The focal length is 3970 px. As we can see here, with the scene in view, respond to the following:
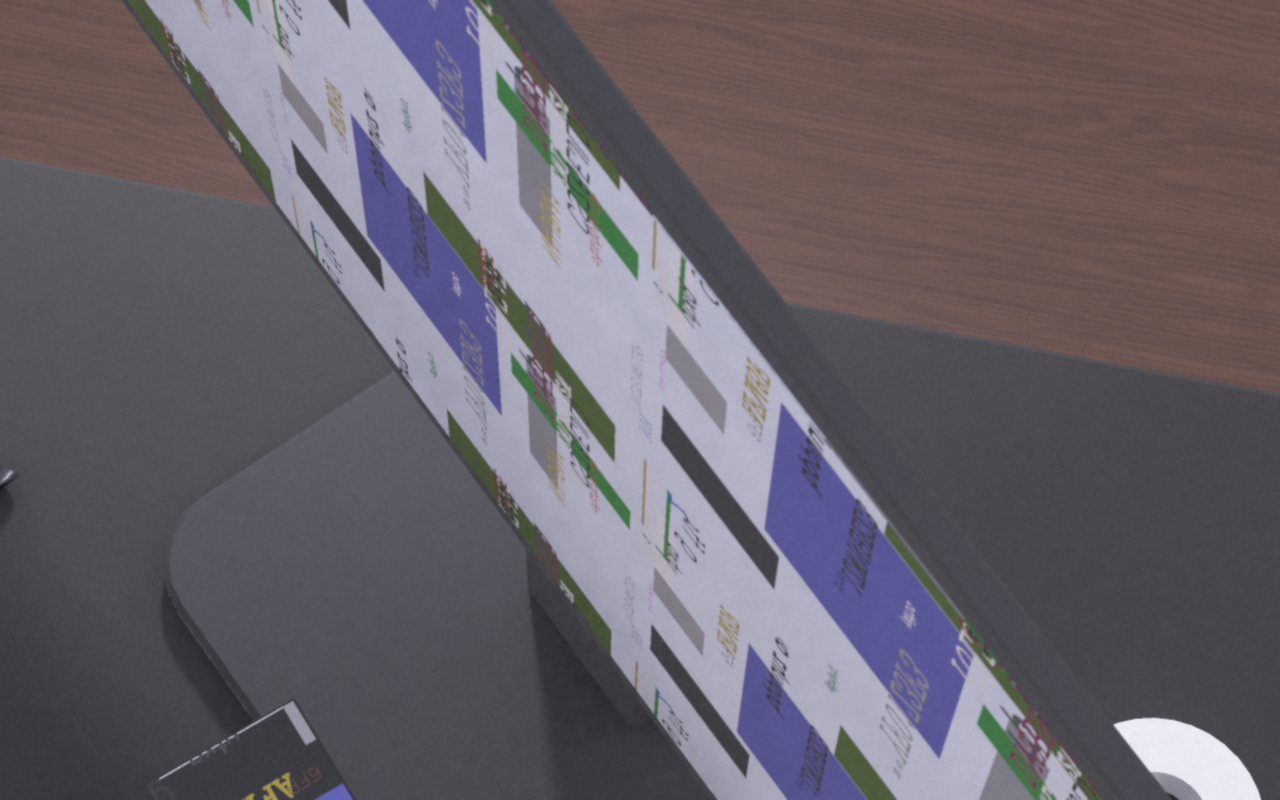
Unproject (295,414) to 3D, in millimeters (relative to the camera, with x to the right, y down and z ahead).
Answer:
(-107, 5, 1238)

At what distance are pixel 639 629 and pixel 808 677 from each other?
0.147 meters

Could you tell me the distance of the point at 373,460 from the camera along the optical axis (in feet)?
4.010

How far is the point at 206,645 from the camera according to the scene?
1203mm

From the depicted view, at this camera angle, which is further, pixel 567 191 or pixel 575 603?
pixel 575 603

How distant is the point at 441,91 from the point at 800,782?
0.674ft

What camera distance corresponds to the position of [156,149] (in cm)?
219.7

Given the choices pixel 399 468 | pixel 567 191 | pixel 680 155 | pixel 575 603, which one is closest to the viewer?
pixel 567 191

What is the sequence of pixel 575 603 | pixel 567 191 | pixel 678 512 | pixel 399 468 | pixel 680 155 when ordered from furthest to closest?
pixel 680 155, pixel 399 468, pixel 575 603, pixel 678 512, pixel 567 191

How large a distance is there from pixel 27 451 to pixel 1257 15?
1.160 meters

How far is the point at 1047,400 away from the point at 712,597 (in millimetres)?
334

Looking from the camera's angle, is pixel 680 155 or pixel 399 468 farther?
pixel 680 155

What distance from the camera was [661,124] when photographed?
220.6 centimetres

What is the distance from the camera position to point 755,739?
984 millimetres

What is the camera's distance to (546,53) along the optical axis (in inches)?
30.53

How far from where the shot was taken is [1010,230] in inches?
86.11

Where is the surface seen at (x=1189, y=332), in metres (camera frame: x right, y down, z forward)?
(0.300, -0.037, 2.168)

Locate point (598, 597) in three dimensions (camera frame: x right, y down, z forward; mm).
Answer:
(-11, 53, 1057)

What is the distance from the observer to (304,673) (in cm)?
119.9

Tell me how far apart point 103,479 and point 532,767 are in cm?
16.4

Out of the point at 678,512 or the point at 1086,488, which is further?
the point at 1086,488

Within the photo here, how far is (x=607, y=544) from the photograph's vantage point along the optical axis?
1004mm

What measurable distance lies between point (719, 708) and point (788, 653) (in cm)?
11.0
